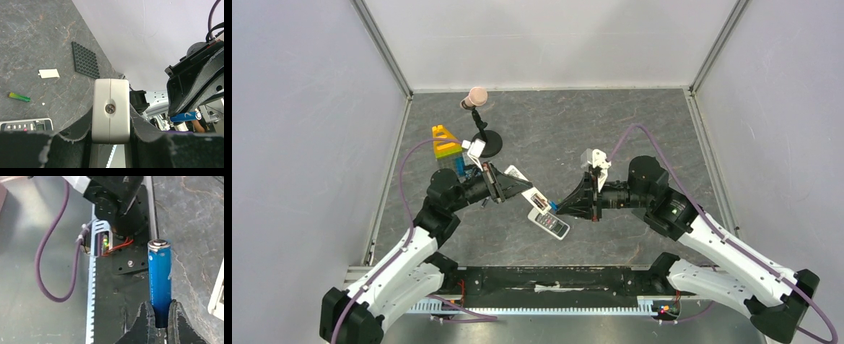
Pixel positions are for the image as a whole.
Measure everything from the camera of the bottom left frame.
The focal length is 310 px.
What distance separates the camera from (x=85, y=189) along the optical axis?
461 millimetres

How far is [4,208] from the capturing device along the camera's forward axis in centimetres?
77.0

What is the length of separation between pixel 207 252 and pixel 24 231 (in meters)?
0.400

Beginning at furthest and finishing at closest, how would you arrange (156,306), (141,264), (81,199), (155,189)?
(81,199) > (155,189) > (141,264) > (156,306)

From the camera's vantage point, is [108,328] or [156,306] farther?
[108,328]

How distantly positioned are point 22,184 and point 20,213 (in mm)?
101

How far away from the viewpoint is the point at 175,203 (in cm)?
56.6

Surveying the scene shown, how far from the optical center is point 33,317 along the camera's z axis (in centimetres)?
55.6

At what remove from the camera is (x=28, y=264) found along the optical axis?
63.4 centimetres

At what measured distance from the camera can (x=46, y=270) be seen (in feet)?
1.988

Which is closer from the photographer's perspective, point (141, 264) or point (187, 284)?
point (187, 284)

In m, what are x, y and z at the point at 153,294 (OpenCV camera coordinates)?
(0.019, 0.015, 0.134)

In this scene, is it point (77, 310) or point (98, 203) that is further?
point (77, 310)

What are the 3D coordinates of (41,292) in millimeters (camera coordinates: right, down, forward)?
(-123, 59, 580)

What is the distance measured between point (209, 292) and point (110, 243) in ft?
0.684

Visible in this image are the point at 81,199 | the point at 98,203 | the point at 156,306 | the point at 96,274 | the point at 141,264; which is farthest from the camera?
the point at 81,199

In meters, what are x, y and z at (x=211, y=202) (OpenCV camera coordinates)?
(0.179, -0.104, 0.532)

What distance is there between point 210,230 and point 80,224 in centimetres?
26.4

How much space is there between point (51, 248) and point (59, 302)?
0.130m

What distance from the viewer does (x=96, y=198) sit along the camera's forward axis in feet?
1.500

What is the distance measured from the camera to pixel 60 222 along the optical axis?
664mm

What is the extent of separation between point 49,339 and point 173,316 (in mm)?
430

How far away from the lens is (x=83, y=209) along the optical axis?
656 mm
